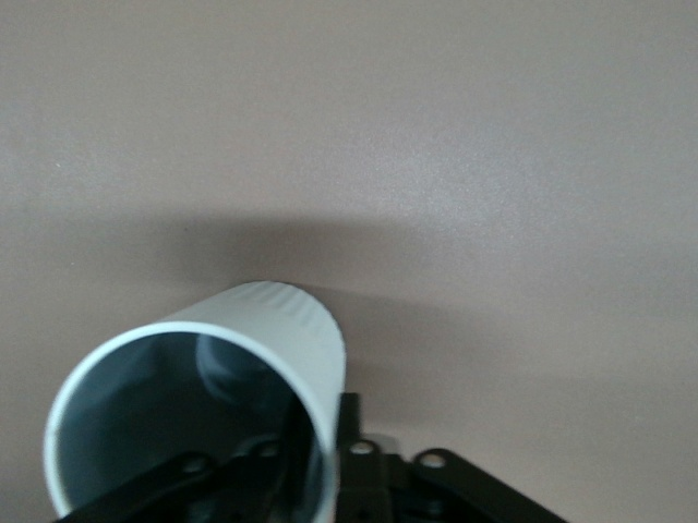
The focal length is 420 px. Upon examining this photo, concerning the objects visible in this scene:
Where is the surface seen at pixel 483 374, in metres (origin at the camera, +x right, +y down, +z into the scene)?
(0.063, 0.053, 0.200)

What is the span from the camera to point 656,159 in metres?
0.184

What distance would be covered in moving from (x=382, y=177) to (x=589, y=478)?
0.585ft

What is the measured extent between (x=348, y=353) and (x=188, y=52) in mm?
155

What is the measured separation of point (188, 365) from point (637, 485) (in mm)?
226

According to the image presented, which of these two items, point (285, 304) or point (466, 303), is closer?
point (285, 304)

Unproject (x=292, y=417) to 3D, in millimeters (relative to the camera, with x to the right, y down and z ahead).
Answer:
(-20, 51, 140)

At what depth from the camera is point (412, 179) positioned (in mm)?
190

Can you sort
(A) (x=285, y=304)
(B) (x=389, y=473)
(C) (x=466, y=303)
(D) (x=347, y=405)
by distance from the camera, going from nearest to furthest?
(B) (x=389, y=473)
(D) (x=347, y=405)
(A) (x=285, y=304)
(C) (x=466, y=303)

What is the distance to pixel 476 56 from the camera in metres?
0.181

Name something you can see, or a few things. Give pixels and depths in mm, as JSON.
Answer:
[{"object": "cup", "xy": [207, 404], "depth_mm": 199}, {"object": "outer wall", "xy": [321, 365], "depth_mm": 151}]

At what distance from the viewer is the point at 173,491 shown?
10.0 centimetres

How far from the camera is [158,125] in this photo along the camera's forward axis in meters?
0.191

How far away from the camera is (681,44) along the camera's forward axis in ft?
0.582

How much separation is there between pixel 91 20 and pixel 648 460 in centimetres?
33.0

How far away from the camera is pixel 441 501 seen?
0.330ft

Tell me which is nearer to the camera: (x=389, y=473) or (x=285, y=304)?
(x=389, y=473)

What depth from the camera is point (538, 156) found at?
0.186 m
